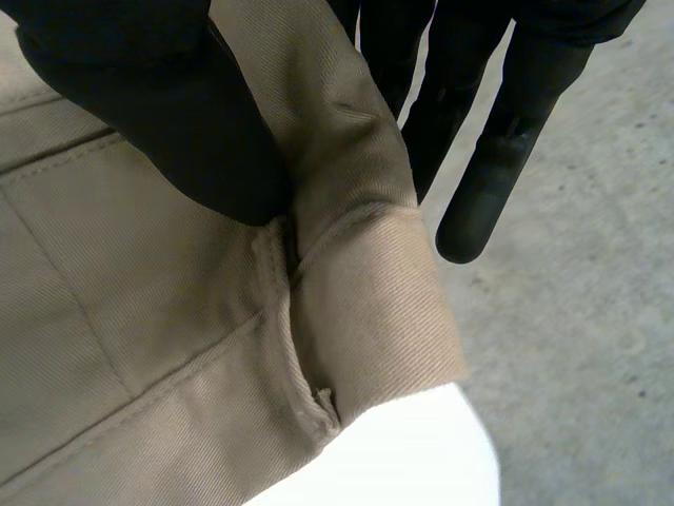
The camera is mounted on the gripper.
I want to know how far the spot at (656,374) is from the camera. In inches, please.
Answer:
20.8 inches
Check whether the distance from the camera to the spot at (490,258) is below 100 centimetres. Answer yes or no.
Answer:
yes
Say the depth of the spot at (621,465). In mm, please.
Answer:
561 millimetres
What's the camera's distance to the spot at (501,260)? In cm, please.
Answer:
57.4 centimetres
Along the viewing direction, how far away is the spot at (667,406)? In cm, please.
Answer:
53.0 centimetres
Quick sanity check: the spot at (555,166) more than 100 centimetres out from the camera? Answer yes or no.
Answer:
no
